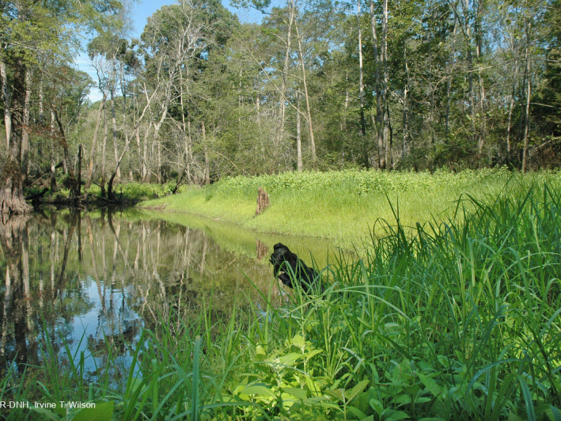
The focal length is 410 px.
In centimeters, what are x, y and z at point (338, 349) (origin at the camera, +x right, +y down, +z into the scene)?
(28, 66, 195)

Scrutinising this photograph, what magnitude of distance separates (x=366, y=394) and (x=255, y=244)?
293 inches

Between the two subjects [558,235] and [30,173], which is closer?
[558,235]

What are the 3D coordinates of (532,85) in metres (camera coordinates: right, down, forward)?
(18.98, -9.43, 30.44)

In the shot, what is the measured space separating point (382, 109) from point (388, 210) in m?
13.8

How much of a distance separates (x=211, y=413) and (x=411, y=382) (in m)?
0.85

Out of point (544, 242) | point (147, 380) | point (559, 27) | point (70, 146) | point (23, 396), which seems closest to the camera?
point (147, 380)

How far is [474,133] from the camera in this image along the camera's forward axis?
1921 centimetres

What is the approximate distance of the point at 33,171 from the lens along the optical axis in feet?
123

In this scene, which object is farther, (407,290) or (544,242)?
(544,242)

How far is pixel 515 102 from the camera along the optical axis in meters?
28.3

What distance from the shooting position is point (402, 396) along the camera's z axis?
148cm

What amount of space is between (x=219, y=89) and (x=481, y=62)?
1659 centimetres

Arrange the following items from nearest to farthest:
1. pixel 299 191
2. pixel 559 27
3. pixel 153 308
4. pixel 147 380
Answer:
pixel 147 380 → pixel 153 308 → pixel 299 191 → pixel 559 27

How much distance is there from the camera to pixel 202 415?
1593mm

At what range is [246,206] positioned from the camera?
14952mm

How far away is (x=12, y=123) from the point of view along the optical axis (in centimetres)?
1719

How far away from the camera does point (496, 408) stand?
1.34 meters

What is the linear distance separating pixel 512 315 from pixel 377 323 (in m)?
0.77

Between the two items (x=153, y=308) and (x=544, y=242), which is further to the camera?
(x=153, y=308)

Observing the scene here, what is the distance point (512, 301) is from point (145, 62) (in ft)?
126

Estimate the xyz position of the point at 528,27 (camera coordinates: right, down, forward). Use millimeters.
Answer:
(13666, -10106, 22337)

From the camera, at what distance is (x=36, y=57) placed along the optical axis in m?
15.8
